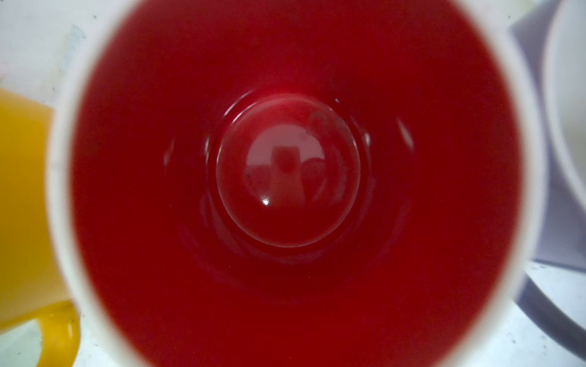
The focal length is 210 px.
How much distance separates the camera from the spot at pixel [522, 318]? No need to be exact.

Somewhere near 13 cm.

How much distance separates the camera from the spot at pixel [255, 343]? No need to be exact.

Somewhere near 6 cm.

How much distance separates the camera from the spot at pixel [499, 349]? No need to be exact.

Somewhere near 13 cm.

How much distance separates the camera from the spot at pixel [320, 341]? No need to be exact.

Somewhere near 5 cm.

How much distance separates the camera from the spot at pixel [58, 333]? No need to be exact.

Somewhere near 9 cm.

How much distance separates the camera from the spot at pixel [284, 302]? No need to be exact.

Somewhere near 8 cm.

